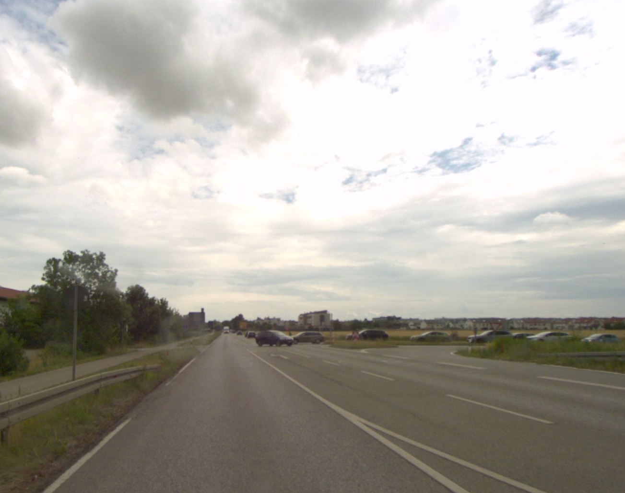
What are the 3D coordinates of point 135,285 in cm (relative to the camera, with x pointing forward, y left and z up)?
(5614, 2424, -485)

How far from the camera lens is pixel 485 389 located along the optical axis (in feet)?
38.2

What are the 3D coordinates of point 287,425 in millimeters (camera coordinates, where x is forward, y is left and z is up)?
(7361, 442, -3127)

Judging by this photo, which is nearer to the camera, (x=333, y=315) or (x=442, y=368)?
(x=442, y=368)

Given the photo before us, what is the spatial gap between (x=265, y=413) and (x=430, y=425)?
120 inches

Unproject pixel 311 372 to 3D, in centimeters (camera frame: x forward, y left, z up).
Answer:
(1632, 10, -472)

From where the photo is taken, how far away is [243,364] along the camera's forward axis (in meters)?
21.1

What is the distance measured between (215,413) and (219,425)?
49.3 inches

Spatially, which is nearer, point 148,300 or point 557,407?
point 557,407

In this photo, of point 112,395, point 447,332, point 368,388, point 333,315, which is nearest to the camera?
point 112,395

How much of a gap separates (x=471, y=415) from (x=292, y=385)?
5704 mm

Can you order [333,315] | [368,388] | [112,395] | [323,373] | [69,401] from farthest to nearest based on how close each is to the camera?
[333,315] > [323,373] > [368,388] > [112,395] > [69,401]

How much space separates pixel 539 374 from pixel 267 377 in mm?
8636

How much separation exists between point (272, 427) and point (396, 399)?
153 inches

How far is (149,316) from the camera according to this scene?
54576mm

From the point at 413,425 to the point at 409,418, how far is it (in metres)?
0.57

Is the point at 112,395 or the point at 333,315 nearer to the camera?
the point at 112,395

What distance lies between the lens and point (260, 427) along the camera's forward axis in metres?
7.14

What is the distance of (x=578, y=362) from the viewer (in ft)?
56.8

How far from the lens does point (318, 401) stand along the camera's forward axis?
32.4ft

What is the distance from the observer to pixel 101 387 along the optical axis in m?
8.29

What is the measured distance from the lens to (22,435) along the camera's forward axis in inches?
204

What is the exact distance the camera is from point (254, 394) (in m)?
10.9
